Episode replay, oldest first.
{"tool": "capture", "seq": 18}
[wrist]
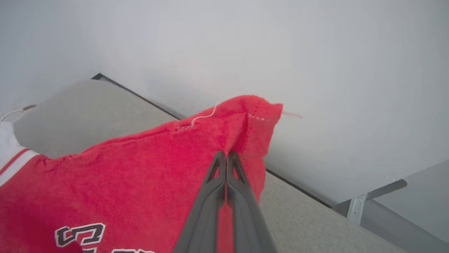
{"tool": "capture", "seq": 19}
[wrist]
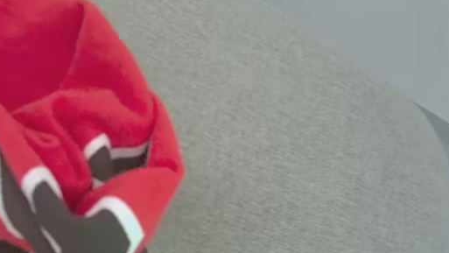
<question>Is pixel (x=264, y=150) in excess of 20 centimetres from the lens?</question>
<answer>yes</answer>
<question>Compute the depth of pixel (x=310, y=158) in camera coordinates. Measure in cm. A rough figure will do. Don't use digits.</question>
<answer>twenty-eight centimetres</answer>
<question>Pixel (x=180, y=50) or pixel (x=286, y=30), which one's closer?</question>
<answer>pixel (x=180, y=50)</answer>
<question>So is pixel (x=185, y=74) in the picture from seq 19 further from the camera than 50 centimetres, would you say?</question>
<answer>no</answer>
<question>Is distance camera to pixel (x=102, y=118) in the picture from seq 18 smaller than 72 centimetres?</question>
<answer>yes</answer>
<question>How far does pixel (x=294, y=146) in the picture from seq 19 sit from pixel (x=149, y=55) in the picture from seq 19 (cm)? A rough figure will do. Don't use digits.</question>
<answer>ten centimetres</answer>
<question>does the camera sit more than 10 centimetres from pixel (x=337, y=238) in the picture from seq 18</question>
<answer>yes</answer>
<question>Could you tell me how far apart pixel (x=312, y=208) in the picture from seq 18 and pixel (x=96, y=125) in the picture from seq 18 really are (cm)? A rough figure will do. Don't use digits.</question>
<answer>forty-seven centimetres</answer>
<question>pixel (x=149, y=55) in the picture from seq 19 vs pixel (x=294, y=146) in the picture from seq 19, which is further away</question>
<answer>pixel (x=294, y=146) in the picture from seq 19</answer>
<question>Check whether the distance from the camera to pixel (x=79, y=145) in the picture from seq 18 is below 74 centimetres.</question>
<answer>yes</answer>
